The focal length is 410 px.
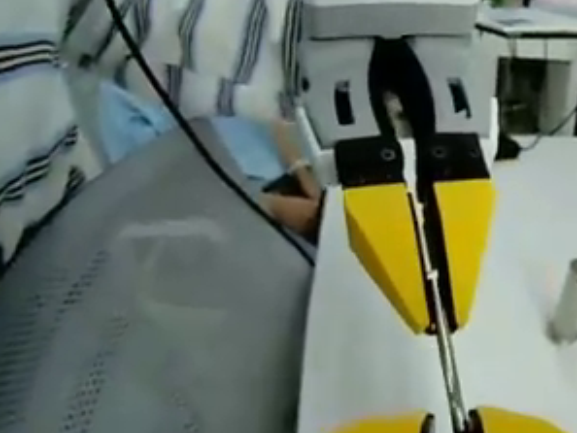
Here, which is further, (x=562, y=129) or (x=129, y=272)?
(x=562, y=129)

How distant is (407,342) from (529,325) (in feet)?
0.30

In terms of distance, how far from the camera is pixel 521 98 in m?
2.07

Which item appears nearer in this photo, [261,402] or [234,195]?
[261,402]

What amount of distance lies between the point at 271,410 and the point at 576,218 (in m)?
0.35

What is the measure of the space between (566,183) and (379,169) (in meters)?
0.40

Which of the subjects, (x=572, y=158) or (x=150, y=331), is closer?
(x=150, y=331)

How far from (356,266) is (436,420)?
16.2cm

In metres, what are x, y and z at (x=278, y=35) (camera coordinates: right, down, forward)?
(-0.013, -0.111, 0.241)

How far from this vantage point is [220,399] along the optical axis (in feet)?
0.77

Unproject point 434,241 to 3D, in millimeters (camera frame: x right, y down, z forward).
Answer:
(45, 8, 122)

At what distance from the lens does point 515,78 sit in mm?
1973

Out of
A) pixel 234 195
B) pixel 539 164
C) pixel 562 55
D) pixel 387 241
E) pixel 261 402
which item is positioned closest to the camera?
pixel 387 241

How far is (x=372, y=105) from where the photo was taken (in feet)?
0.49

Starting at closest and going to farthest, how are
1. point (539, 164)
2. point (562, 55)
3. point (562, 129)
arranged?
point (539, 164), point (562, 55), point (562, 129)

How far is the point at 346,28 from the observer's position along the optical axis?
162 mm

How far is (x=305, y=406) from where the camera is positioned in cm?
24.3

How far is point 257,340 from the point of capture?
28.2 cm

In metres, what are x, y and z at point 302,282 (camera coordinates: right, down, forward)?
(0.011, 0.055, 0.347)

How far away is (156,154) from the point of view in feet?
0.90

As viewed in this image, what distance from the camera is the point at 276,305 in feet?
1.03

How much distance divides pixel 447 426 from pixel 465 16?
221mm
